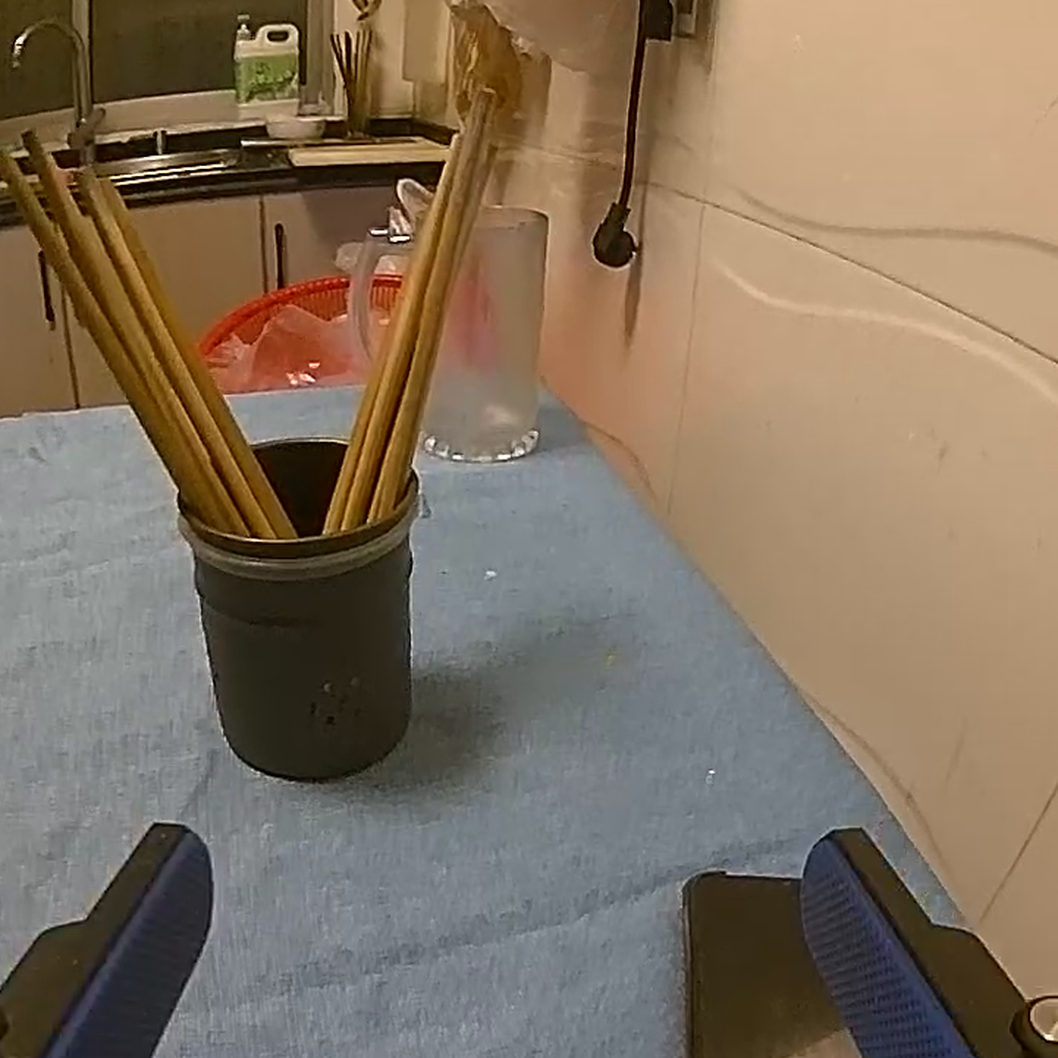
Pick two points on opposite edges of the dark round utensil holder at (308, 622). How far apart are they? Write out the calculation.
Actual size ≈ 12.4 cm
Edges: (300, 440), (300, 779)
Size in the image = 779 - 440 = 339 px
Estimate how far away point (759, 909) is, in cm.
26.3
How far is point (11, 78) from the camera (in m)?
1.630
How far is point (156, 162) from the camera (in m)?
1.576
